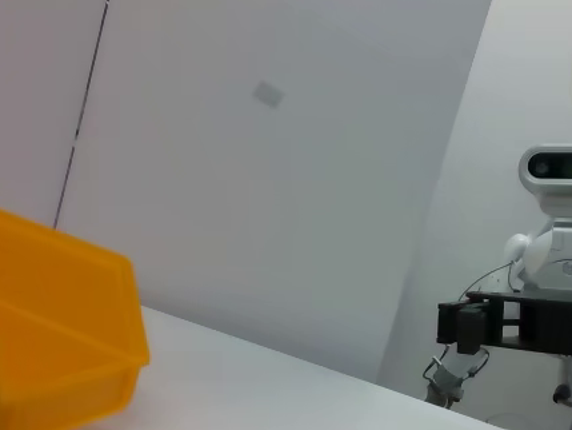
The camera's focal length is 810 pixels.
### Could you check if pixel (127, 245) is closer to the camera than 510 mm? Write 1 for yes and 0 for no.
0

### Which object, pixel (227, 39) or pixel (60, 290), has more distance to the camera? Tell me briefly.
Pixel (227, 39) is farther.

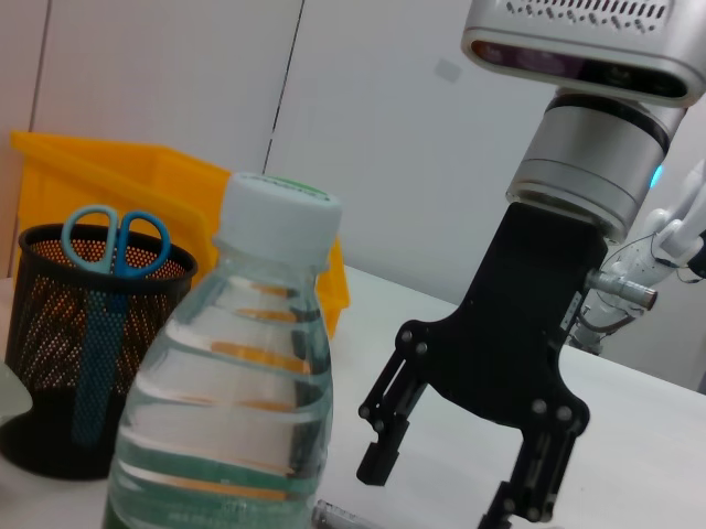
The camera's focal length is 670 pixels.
### Could you check if pixel (246, 150) is closer to the camera than 400 mm? Write 1 for yes and 0 for no.
0

### Which object, pixel (221, 476) or pixel (434, 205), has more distance to the camera? Tell me briefly.
Pixel (434, 205) is farther.

